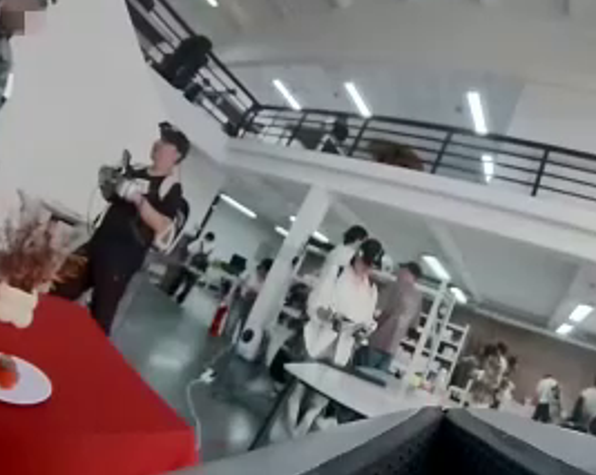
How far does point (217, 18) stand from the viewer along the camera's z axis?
5.92 meters

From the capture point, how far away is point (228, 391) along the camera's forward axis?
10.202 feet

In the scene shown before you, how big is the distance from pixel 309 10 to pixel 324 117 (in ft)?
7.59

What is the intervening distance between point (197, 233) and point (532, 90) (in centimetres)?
575.8

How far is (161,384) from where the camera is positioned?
2.71 metres

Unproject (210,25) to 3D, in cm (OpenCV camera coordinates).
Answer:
(-178.0, -371.7, 585.6)

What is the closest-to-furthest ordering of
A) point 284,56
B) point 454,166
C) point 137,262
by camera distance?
point 137,262 < point 454,166 < point 284,56

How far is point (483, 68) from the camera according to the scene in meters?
3.63

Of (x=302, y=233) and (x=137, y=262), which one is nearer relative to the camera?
(x=137, y=262)

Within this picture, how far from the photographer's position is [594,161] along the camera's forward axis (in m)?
2.65

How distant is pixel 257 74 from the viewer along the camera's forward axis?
6.27 m

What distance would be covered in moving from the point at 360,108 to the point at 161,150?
3.59 meters

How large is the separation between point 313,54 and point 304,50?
26.8cm

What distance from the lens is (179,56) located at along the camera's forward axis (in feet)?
16.56

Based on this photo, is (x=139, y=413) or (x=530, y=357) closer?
(x=139, y=413)

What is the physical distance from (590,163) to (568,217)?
892 mm

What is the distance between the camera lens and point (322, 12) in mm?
5649

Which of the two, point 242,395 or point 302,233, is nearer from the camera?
point 242,395

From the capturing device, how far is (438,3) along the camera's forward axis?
435.4cm

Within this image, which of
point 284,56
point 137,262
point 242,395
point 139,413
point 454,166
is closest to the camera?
point 139,413

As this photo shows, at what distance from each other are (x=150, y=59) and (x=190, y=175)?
1898 mm

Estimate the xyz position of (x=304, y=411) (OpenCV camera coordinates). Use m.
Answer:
(-0.014, 1.188, 2.240)

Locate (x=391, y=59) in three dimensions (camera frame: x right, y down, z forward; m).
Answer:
(1.192, -2.613, 4.462)
